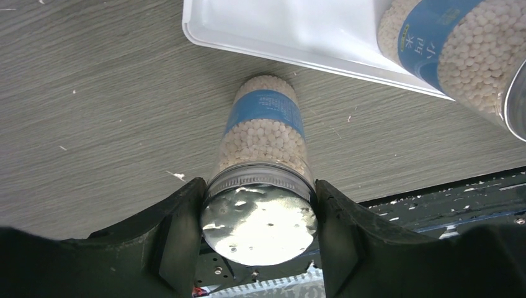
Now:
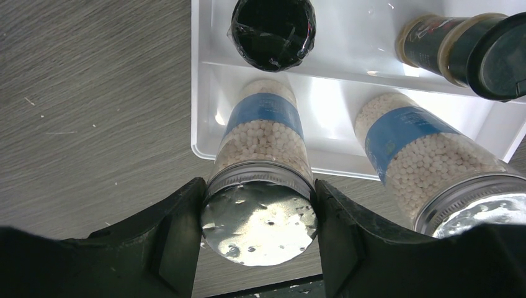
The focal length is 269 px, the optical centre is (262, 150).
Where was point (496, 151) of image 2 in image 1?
out of view
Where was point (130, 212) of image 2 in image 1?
[93, 132]
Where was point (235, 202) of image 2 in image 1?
moved
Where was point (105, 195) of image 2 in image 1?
[59, 108]
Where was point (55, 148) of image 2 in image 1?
out of view
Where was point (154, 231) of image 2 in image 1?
on the gripper
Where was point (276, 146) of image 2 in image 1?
moved
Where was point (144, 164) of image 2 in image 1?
[113, 65]
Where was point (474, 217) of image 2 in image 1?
out of view
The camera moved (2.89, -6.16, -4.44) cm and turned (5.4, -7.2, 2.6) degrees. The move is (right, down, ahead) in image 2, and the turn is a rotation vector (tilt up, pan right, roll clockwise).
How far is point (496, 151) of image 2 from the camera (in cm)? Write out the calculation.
Match in image 1: out of view, so can't triangulate
Depth ≈ 22.9 cm
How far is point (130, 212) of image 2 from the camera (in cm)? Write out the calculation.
Match in image 1: (93, 132)
Lens distortion: small
Corrected for the turn = (93, 132) rotated by (-5.4, 7.2, -2.6) degrees = (137, 164)
Disparity in y = 164 - 212 = -48 px
Pixels from centre = 164 - 150 = 14 px
Depth = (focal length · move down - pixels from centre · move ahead) / disparity = (269 · (-6.16) - 14 · (-4.44)) / (-48) = (-1657.04 - (-62.16)) / (-48) = -1594.88 / (-48) = 33.2 cm
